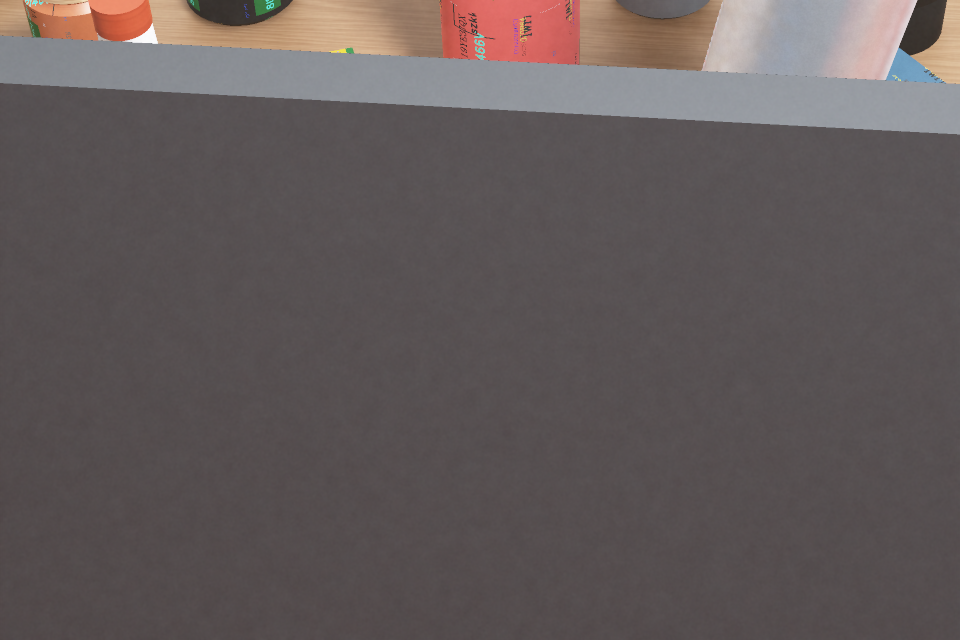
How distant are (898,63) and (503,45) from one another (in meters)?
0.27

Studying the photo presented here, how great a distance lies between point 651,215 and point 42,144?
0.555 ft

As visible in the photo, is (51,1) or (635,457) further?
(51,1)

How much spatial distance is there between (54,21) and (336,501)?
1.963ft

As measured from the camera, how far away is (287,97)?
0.49 meters

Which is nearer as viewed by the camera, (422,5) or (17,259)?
(17,259)

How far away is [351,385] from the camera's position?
572 mm

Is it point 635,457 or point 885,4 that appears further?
point 885,4

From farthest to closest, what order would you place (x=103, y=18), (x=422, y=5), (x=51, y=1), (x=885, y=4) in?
(x=422, y=5)
(x=51, y=1)
(x=103, y=18)
(x=885, y=4)

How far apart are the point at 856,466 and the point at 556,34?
24.23 inches

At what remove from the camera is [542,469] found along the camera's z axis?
1.937 feet

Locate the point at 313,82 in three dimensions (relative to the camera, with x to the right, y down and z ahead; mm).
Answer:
(-44, -63, 494)

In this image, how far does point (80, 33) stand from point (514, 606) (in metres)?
0.61

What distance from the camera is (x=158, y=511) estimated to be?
2.081ft

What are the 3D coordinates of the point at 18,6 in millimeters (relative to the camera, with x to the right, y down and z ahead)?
(-330, -224, 1327)

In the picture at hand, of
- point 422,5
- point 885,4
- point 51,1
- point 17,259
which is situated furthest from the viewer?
point 422,5

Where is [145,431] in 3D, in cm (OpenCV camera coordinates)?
(-10.9, 3.6, 60.2)

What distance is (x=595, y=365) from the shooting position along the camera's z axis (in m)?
0.55

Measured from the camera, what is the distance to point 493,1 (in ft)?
3.64

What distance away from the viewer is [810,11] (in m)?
0.77

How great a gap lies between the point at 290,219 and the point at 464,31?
63.5 cm

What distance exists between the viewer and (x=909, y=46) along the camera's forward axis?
48.98 inches

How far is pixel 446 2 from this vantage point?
113.8cm
